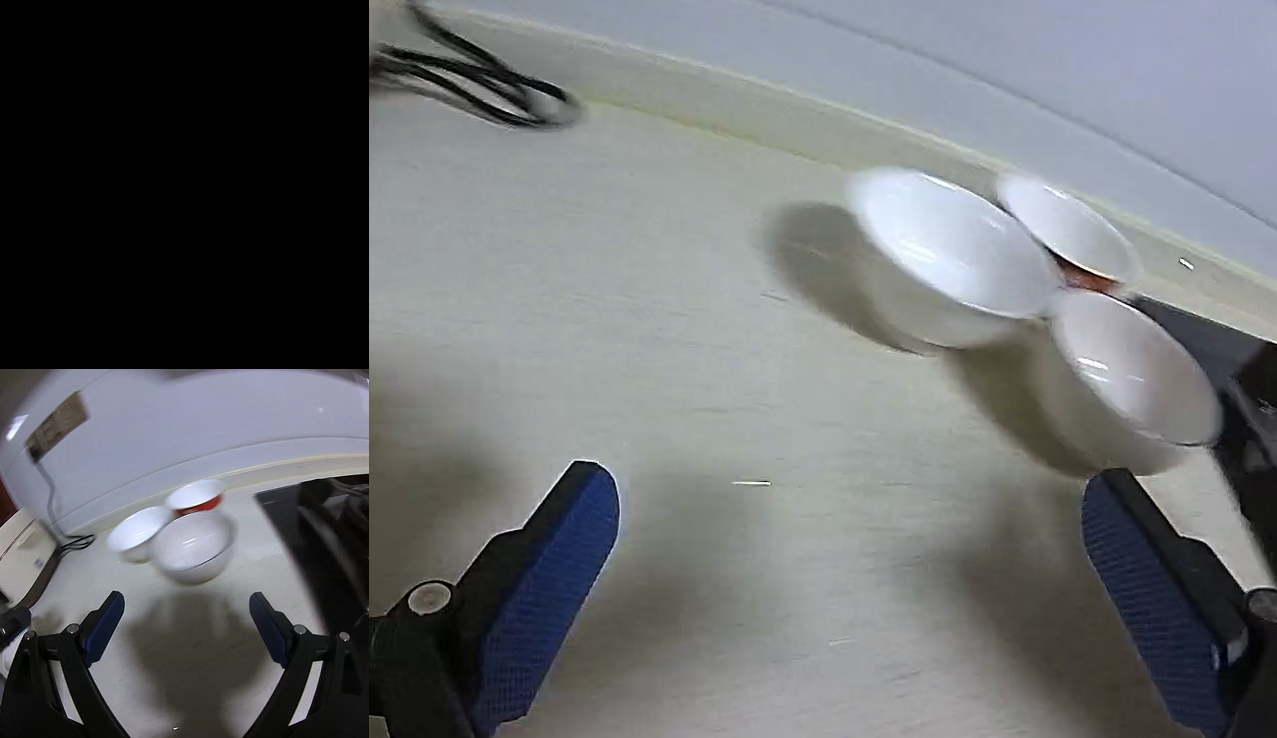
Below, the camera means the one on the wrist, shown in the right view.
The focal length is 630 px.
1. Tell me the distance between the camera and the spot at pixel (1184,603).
7.1 centimeters.
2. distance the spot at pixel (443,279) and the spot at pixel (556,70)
20.1 centimeters.
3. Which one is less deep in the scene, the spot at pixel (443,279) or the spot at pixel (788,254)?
The spot at pixel (443,279).
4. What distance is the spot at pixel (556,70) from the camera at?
35.5 centimeters.
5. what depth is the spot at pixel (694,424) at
23.7 centimeters.
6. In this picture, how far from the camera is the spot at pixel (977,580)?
23.1 centimeters.
